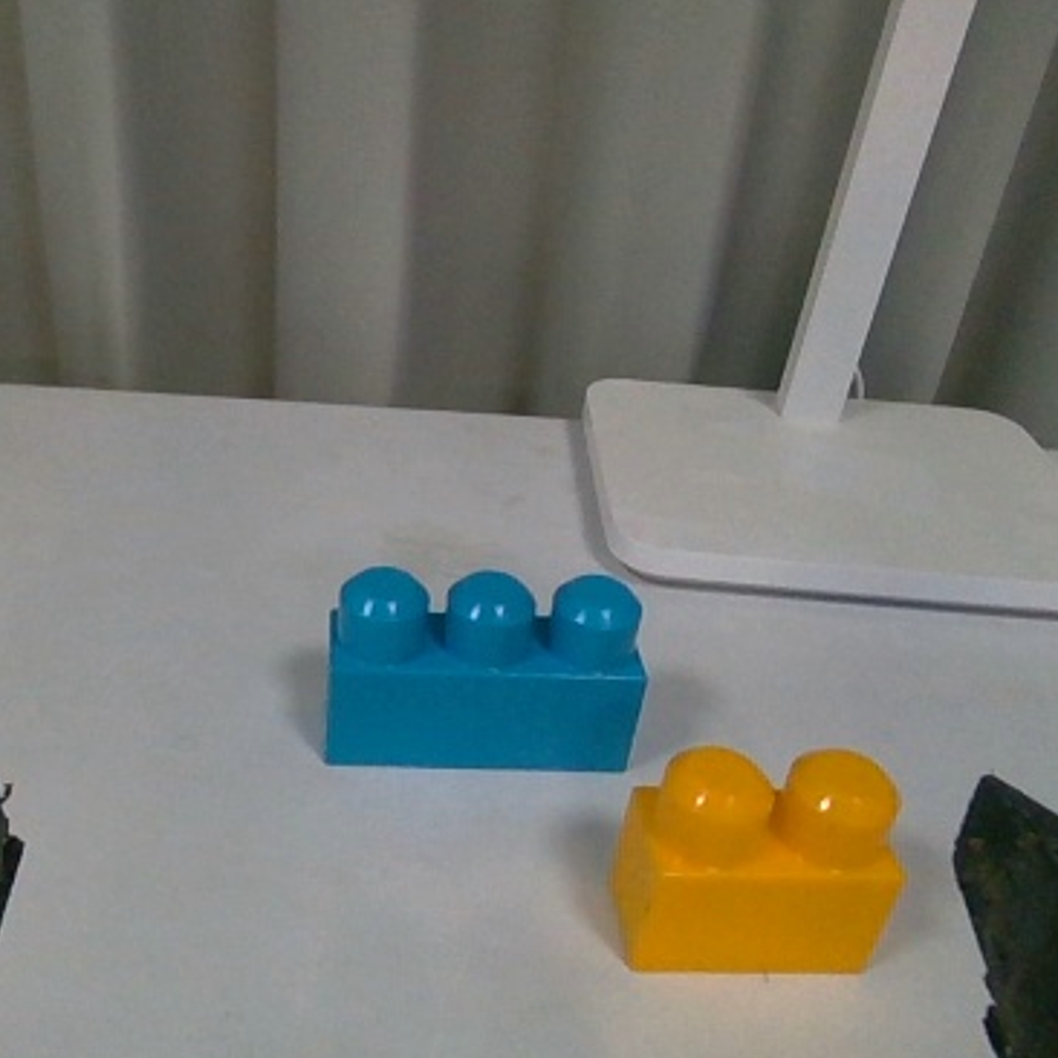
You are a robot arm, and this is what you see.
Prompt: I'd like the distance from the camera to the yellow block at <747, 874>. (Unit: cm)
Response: 28.3cm

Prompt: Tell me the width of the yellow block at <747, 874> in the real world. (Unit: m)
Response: 0.069m

